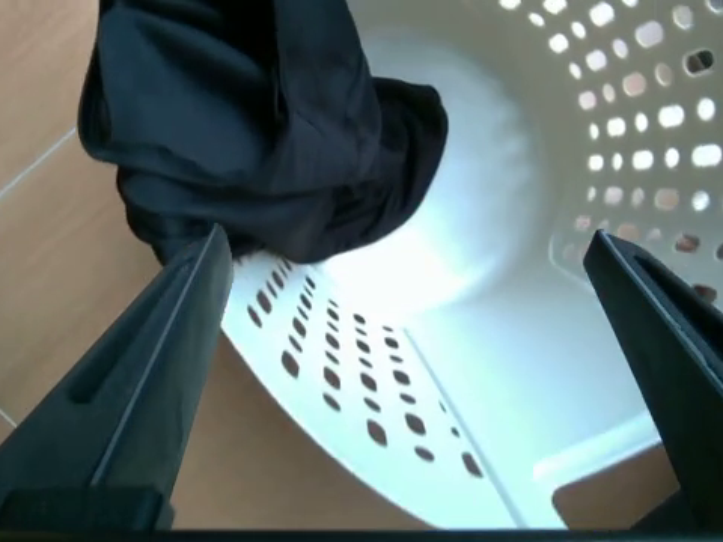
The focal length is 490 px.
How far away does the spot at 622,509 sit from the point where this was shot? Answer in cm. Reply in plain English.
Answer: Seen from the camera, the spot at 622,509 lies at a depth of 61.3cm.
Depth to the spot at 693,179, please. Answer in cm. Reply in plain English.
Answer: The spot at 693,179 lies at roughly 34.7cm from the camera.
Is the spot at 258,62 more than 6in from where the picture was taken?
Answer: yep
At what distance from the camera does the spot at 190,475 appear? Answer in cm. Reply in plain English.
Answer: The spot at 190,475 sits 58.2cm from the camera.
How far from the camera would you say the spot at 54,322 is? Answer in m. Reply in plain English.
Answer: From the viewpoint of this photo, the spot at 54,322 is 0.542m away.
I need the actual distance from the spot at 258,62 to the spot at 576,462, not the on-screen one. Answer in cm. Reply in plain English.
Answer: Straight-line distance, the spot at 258,62 to the spot at 576,462: 29.0cm.
